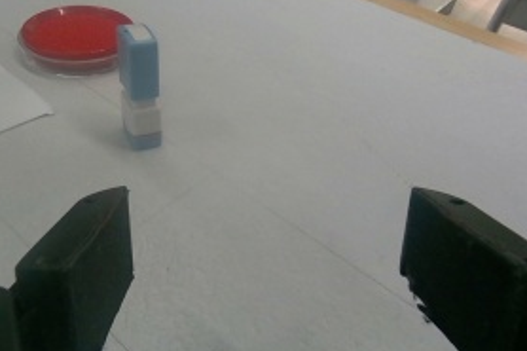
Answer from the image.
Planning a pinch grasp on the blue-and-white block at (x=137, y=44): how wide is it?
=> 1.8cm
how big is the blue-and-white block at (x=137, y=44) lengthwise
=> I'd guess 3.4cm.
